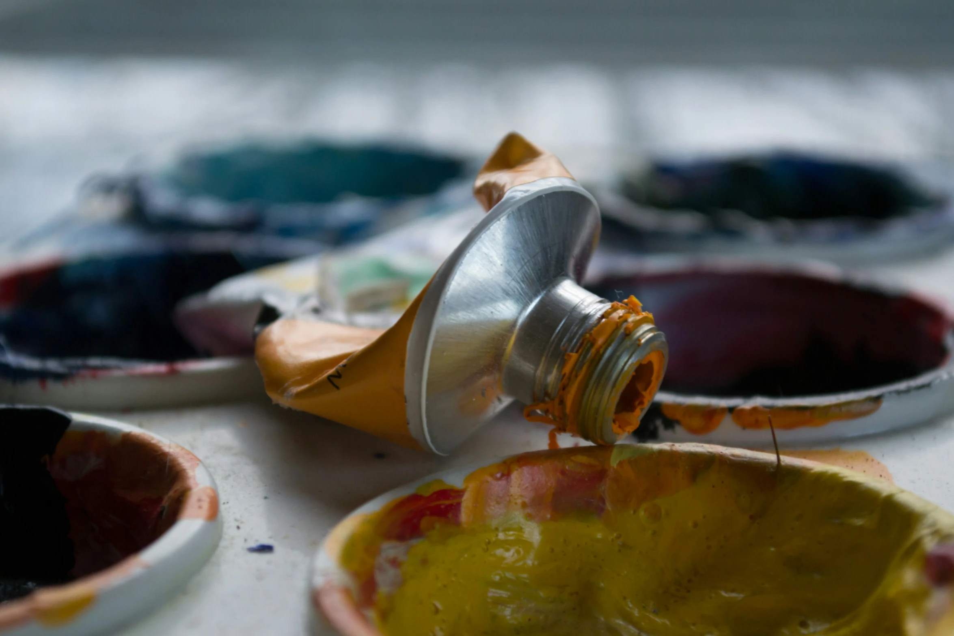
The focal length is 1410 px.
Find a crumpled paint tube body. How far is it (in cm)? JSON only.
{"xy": [382, 356], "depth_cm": 9.9}
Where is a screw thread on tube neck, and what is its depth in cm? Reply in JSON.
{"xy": [586, 363], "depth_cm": 9.9}
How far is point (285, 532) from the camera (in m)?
0.10
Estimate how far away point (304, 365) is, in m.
0.11
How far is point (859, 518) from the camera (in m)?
0.10
